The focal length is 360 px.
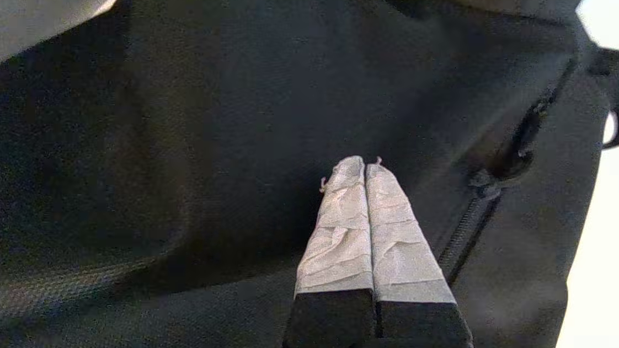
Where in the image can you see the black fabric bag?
(204,164)

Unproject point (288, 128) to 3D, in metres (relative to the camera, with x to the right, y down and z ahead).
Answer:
(-0.009, -0.021, 0.166)

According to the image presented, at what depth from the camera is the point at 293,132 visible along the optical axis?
167mm

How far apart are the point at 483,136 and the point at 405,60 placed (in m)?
0.062

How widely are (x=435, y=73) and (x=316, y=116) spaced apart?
0.079 metres

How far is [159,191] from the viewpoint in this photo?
143 mm

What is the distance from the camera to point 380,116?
0.189 meters

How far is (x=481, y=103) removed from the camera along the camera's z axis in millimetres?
199

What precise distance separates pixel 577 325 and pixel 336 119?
0.272 metres

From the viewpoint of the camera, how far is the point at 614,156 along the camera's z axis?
31.6 cm

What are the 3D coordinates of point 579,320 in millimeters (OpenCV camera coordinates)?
(220, 119, 277)

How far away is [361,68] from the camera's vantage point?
18.8 cm

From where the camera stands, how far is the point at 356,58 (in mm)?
185

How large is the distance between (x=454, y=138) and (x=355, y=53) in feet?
0.232

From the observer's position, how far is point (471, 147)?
197 millimetres
